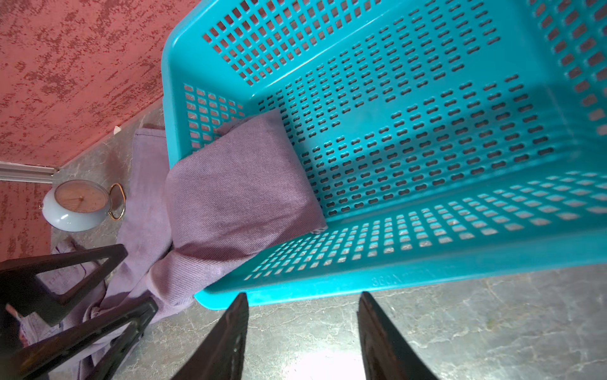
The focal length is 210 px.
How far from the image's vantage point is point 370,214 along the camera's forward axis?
22.0 cm

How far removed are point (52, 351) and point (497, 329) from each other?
30.6 cm

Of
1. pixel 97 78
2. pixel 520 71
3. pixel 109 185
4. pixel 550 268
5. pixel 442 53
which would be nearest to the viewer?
pixel 550 268

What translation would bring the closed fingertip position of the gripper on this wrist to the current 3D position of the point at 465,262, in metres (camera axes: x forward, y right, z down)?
(0.009, 0.081, -0.015)

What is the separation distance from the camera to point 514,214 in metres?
0.12

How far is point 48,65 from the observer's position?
321 millimetres

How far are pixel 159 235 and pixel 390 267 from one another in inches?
15.51

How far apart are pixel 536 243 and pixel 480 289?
11.9 centimetres

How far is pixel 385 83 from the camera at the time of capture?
22.7 centimetres

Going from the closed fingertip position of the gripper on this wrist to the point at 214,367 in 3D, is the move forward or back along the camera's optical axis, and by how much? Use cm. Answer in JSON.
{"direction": "back", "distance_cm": 3.4}

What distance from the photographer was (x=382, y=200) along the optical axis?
0.22 metres

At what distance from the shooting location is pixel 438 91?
0.667ft

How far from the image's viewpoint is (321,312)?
0.24m

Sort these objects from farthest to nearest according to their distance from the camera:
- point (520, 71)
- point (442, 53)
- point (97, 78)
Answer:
1. point (97, 78)
2. point (442, 53)
3. point (520, 71)

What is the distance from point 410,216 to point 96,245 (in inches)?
24.41

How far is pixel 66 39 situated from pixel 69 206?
0.24 m

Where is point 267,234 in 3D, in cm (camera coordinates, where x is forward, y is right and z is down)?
(18.8, -2.8, 4.1)

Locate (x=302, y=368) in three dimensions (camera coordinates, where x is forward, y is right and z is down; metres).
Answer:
(0.245, 0.002, 0.197)

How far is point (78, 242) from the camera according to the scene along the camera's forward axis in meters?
0.51

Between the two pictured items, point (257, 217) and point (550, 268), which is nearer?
point (550, 268)

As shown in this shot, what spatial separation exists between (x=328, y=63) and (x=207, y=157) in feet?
0.57

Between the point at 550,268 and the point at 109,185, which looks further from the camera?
the point at 109,185

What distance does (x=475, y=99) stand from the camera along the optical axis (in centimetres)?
19.0

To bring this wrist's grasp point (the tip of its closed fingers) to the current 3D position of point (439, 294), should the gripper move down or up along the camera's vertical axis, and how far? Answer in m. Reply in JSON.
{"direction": "down", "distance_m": 0.043}

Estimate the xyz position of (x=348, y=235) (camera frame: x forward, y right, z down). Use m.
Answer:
(0.184, 0.042, 0.041)

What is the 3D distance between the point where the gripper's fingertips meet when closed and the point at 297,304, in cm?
18.0

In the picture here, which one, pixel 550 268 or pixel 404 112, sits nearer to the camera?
pixel 550 268
